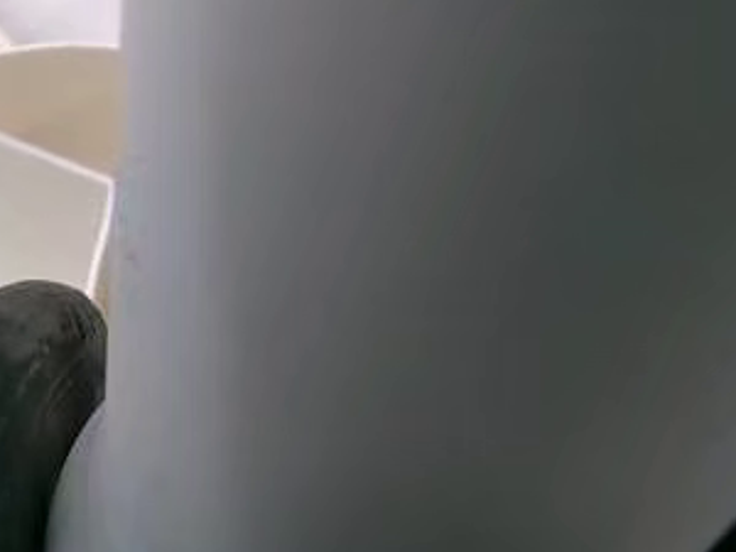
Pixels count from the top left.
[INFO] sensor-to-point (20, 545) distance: 2.4 inches
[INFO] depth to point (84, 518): 2.5 inches
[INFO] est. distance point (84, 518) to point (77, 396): 0.4 inches
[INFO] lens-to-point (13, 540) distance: 2.3 inches
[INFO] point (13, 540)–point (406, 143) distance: 1.4 inches
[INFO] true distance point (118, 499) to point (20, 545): 0.3 inches
